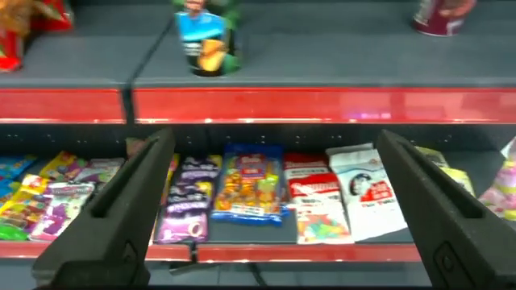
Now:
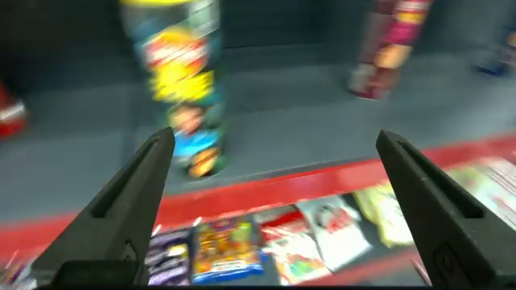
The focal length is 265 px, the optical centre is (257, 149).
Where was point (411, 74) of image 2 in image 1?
[508, 16]
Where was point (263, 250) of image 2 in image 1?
[287, 206]
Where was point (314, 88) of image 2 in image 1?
[367, 21]
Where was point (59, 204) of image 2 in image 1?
[76, 81]
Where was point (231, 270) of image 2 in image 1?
[249, 215]
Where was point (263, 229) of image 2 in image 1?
[291, 185]
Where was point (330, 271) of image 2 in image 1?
[355, 242]
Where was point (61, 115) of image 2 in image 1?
[106, 22]
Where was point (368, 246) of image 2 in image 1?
[408, 228]
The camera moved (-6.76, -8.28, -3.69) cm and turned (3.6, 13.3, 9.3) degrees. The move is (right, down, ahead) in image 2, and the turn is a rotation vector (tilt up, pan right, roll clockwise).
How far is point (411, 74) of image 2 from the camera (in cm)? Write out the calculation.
Same point in image 1: (508, 16)
Lens distortion: small
With the camera's turn undone = (508, 16) rotated by (-3.6, -13.3, -9.3) degrees = (388, 27)
Shift in y = 27 - 74 = -47 px
Pixels from centre = 27 - 149 = -122 px
Depth = (focal length * move down - pixels from centre * move ahead) / shift = (265 * (-8.28) - (-122) * (-3.69)) / (-47) = (-2194.2 - 450.18) / (-47) = -2644.38 / (-47) = 56.3 cm
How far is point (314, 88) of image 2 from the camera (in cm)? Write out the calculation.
Same point in image 1: (367, 21)
Lens distortion: small
With the camera's turn undone = (367, 21) rotated by (-3.6, -13.3, -9.3) degrees = (280, 37)
Shift in y = 37 - 88 = -51 px
Pixels from centre = 37 - 149 = -112 px
Depth = (focal length * move down - pixels from centre * move ahead) / shift = (265 * (-8.28) - (-112) * (-3.69)) / (-51) = (-2194.2 - 413.28) / (-51) = -2607.48 / (-51) = 51.1 cm
